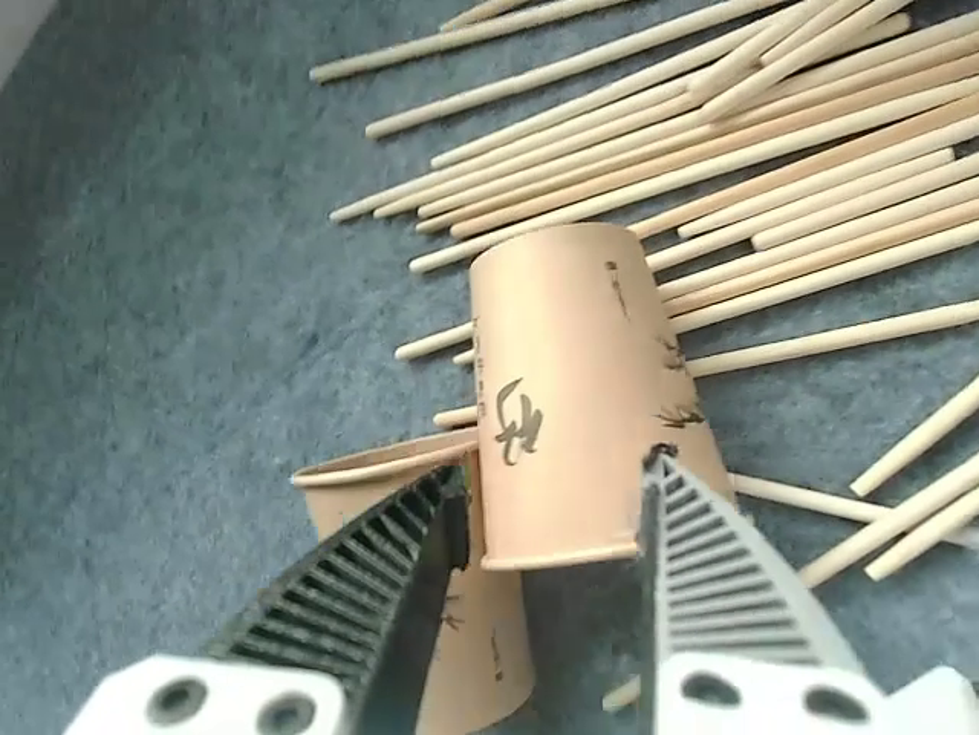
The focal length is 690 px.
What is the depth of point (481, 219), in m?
0.258
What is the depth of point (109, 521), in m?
0.370
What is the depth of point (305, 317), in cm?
30.7
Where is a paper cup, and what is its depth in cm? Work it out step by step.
Position in the image: (566, 398)
Opposite edges: (478, 408), (691, 378)
Apparent span = √((691 − 478)² + (408 − 378)²) = 215 px
True span ≈ 5.8 cm
Depth = focal length × true span / apparent span = 690 × 5.8 / 215 = 18.6 cm
